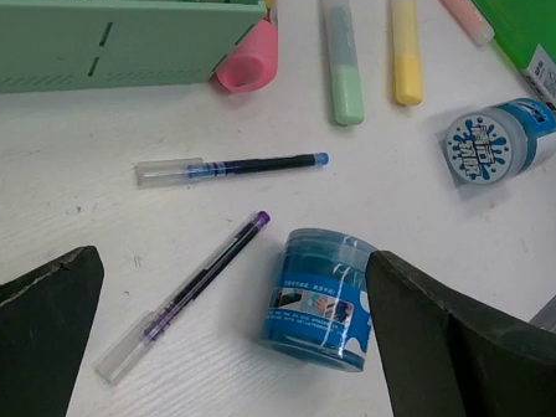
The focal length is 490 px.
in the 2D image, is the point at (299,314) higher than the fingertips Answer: No.
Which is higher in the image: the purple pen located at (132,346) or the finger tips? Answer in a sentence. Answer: The finger tips are higher in the image.
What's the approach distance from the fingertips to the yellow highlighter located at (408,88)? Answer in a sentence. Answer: The axial distance from the jaws to the yellow highlighter located at (408,88) is 24.9 cm.
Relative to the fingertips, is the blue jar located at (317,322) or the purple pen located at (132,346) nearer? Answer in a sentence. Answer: Between the blue jar located at (317,322) and the purple pen located at (132,346), the closer to the fingers is the blue jar.
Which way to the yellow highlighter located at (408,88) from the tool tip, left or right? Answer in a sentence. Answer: Horizontally, the yellow highlighter located at (408,88) is offset from the gripper to the right.
